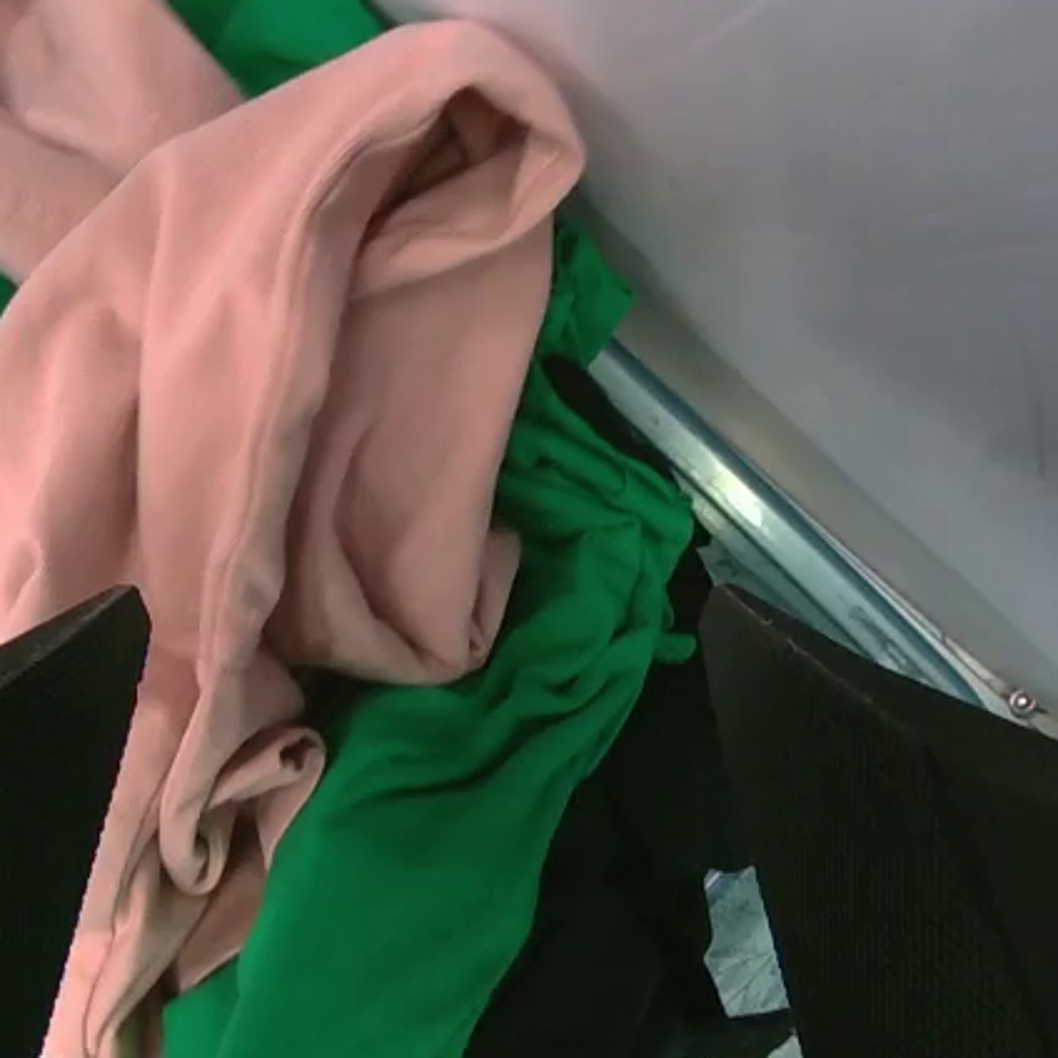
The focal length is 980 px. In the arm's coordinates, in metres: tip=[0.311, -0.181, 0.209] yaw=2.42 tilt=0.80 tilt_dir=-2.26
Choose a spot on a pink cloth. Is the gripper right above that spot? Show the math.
Pink cloth: at (243, 395)
Going straight down, the gripper lands at: (437, 545)
Gap right in the image ~ -0.037 m
Gap up in the image ~ 0.033 m
Image right, in the arm's axes = (cos(yaw), sin(yaw)) = (cos(2.42), sin(2.42)) = (-0.751, 0.661)
Image up, in the arm's axes = (-sin(yaw), cos(yaw)) = (-0.661, -0.751)
Move = gap right * image right + gap up * image up = -0.037 * (-0.751, 0.661) + 0.033 * (-0.661, -0.751) = (0.006, -0.049) m
New position = tip + move = (0.311, -0.181) + (0.006, -0.049) = (0.317, -0.230) m
Length of the move = sqrt(0.006**2 + (-0.049)**2) = 0.049 m
Lined up (within 0.02 m)? 0.049 >= 0.02, so no
